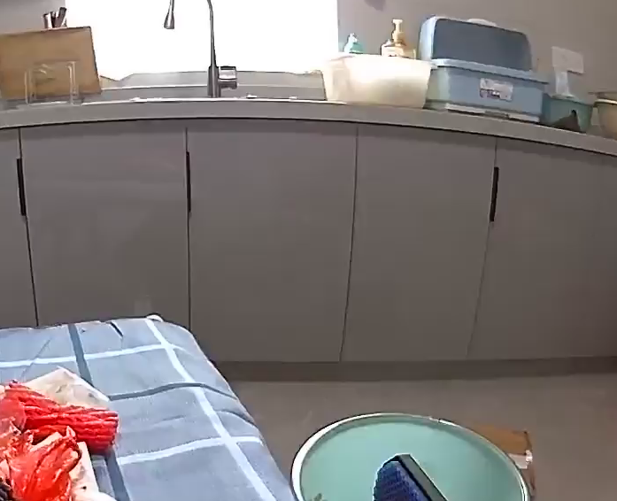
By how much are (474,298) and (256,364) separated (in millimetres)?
660

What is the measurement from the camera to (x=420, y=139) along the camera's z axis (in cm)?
138.7

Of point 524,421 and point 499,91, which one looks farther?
point 499,91

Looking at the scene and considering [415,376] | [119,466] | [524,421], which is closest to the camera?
[119,466]

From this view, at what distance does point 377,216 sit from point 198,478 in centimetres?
108.5

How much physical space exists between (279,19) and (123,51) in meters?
0.55

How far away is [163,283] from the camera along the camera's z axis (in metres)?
1.38

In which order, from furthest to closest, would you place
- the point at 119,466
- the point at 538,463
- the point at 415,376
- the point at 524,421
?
the point at 415,376 > the point at 524,421 > the point at 538,463 > the point at 119,466

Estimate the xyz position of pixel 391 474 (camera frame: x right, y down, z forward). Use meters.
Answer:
(0.020, 0.046, 0.110)

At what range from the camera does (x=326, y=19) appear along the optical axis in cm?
181.2

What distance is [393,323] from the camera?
1.52 metres

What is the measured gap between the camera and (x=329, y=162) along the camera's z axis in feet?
4.48

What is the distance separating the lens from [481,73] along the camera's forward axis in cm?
159.6

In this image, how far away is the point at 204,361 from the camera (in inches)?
25.18

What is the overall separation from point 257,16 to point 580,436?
1.65 metres

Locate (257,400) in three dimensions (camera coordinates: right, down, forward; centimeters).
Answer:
(-13.1, 40.4, 144.0)

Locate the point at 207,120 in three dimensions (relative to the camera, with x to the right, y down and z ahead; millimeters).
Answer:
(-233, -316, 1288)

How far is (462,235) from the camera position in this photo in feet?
4.86

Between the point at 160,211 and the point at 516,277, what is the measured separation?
1.03 metres

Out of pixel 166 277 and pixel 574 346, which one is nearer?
pixel 166 277

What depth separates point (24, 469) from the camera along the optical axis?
0.32 m

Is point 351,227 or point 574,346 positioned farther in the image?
point 574,346

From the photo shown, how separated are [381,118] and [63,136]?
0.79 m
